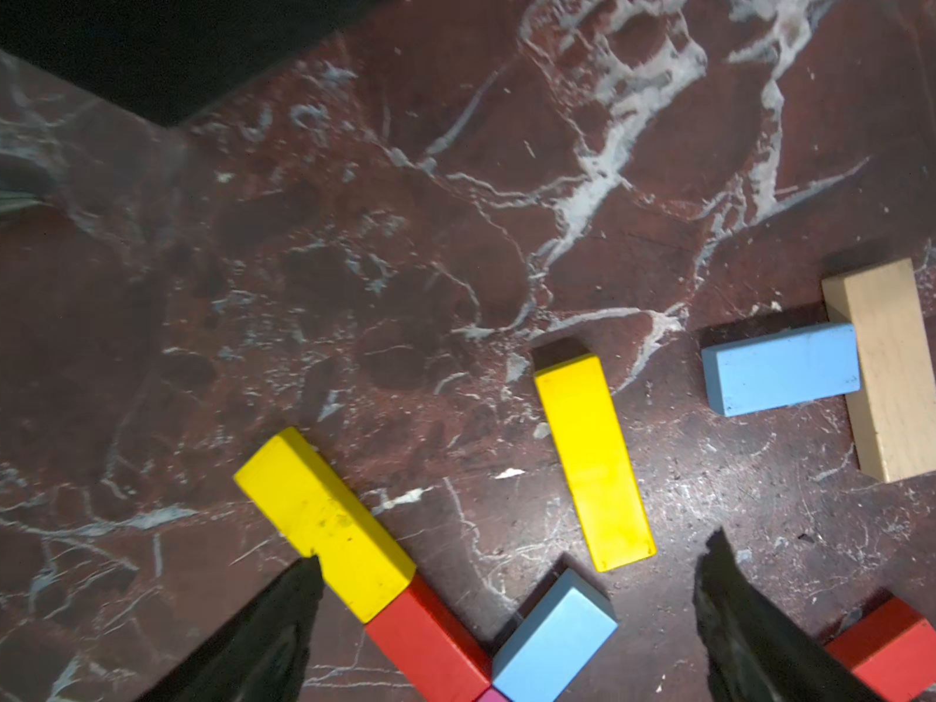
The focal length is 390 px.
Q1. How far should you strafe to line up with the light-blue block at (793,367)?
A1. Right by 12.6 centimeters.

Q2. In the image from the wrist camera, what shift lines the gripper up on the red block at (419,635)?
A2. Left by 4.1 centimeters / down by 10.9 centimeters.

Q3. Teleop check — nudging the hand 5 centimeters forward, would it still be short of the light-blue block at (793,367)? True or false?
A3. True.

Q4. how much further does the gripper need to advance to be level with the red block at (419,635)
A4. 4.7 centimeters.

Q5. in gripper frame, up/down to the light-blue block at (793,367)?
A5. Up by 0.4 centimeters.

